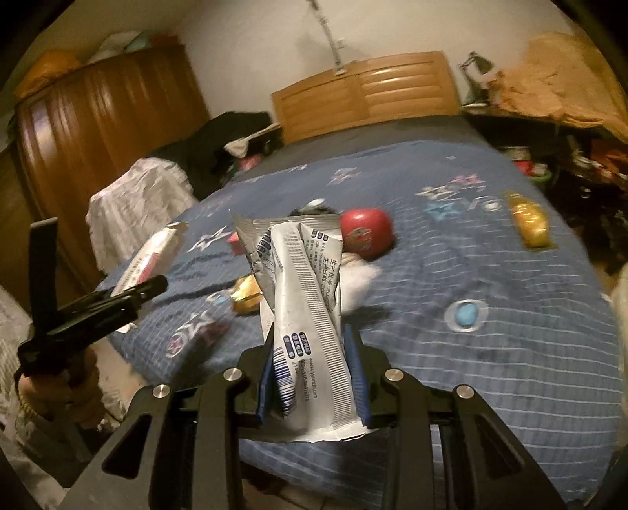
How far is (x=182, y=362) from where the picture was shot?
0.916 ft

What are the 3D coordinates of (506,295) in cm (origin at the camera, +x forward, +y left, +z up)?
(18.8, -19.8, -2.9)

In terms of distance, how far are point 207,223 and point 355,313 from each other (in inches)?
28.50

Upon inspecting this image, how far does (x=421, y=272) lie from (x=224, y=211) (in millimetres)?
776

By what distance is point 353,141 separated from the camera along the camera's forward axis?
3.949ft

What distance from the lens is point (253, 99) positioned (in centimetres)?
184.3

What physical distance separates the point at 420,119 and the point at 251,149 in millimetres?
1293

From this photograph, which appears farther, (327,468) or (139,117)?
(139,117)

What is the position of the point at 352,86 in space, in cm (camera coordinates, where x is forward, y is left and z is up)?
(146.3, -30.0, 139.8)

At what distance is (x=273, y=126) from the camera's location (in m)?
1.802

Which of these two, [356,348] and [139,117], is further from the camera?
[139,117]

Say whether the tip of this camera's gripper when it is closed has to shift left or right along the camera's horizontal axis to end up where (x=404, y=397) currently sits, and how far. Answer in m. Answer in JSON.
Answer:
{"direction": "right", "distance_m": 0.027}

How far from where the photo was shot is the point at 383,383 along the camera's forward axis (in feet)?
0.238

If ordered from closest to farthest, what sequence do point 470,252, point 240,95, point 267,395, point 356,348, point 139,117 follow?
point 267,395
point 356,348
point 470,252
point 139,117
point 240,95

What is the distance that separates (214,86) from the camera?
1.834 meters

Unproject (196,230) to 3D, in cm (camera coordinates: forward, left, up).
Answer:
(77.8, 41.6, 12.9)

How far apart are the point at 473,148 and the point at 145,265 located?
3.024 feet

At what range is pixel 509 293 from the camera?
188 mm

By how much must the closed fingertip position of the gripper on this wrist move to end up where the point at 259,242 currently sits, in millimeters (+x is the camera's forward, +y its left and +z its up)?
(3, 31, 51)

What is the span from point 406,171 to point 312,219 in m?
0.559

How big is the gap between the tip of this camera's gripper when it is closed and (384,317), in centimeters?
13.3

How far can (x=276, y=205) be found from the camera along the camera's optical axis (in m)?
0.697

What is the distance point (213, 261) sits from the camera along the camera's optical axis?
50.1 cm

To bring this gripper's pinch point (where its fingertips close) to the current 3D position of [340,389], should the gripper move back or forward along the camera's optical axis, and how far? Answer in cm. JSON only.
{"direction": "back", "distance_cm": 4.2}

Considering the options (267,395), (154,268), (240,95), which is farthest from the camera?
(240,95)

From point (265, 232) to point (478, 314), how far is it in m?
0.203

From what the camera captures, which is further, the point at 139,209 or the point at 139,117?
the point at 139,117
